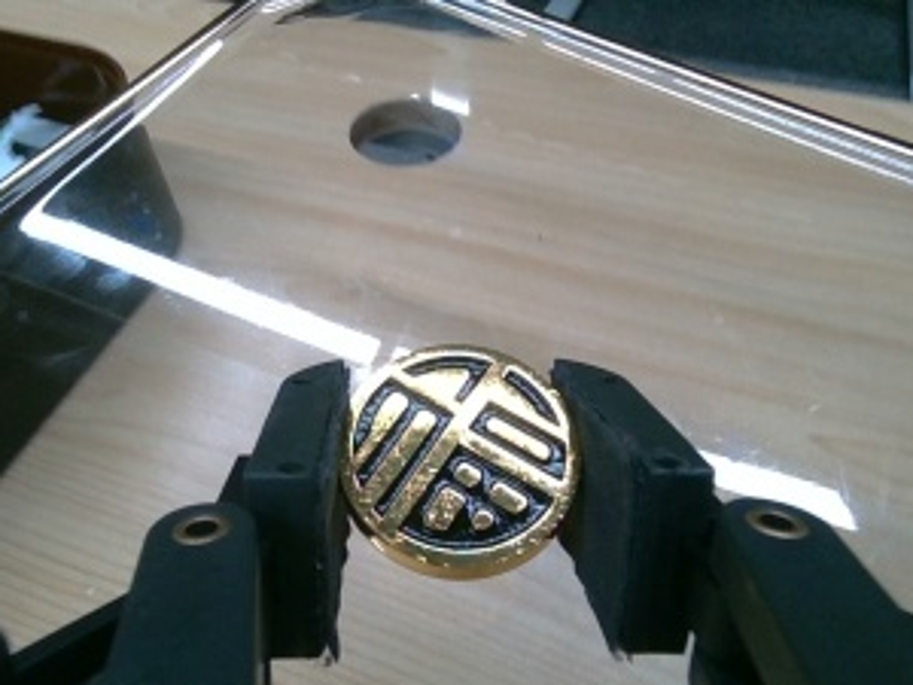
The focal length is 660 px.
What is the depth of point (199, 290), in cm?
24.8
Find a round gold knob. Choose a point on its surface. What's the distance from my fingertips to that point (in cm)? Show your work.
Where the fingertips would meet: at (446, 403), depth ≈ 11.2 cm
Round gold knob: at (461, 470), depth ≈ 8.7 cm
Ahead = object depth - fingertip depth = 8.7 - 11.2 = -2.5 cm
Right of the fingertips ≈ 0.0 cm
Down from the fingertips ≈ 0.7 cm
Straight-line distance = √(ahead² + right² + down²) = √((-2.5)² + 0.0² + 0.7²) = 2.6 cm
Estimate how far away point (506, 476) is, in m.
0.086
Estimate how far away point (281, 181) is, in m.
0.282
